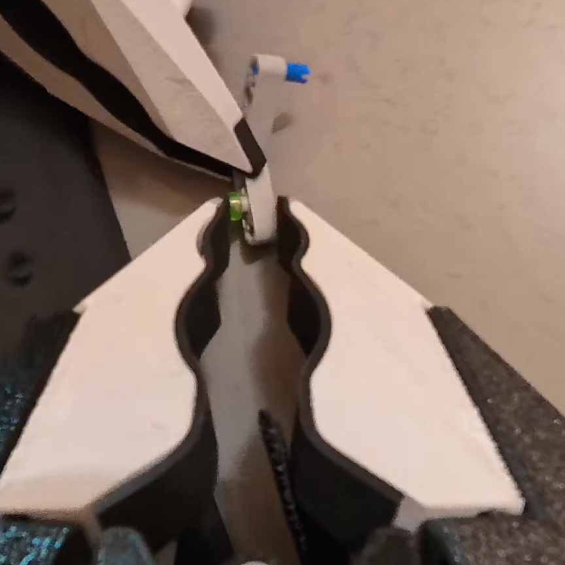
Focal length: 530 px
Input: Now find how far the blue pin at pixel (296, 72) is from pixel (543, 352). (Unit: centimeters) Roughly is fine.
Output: 10
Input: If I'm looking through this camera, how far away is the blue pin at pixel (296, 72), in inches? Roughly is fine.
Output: 6
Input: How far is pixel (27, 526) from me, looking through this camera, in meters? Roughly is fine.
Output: 0.06
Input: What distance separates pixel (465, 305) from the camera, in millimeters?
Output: 141
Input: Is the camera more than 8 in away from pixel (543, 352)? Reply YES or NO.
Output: NO
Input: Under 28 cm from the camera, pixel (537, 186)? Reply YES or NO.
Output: YES
